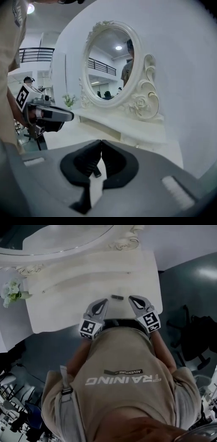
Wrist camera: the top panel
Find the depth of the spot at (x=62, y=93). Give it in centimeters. The spot at (x=62, y=93) sits about 95.3 centimeters away.
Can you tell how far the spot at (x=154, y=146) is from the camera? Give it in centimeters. Around 18.8 centimeters.
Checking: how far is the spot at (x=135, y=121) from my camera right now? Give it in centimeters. I'd say 32.4 centimeters.
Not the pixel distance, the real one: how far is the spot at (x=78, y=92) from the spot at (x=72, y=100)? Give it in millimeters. It's about 131 millimeters.
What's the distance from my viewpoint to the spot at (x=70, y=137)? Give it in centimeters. That's 32.4 centimeters.
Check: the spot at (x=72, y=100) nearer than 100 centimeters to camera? Yep
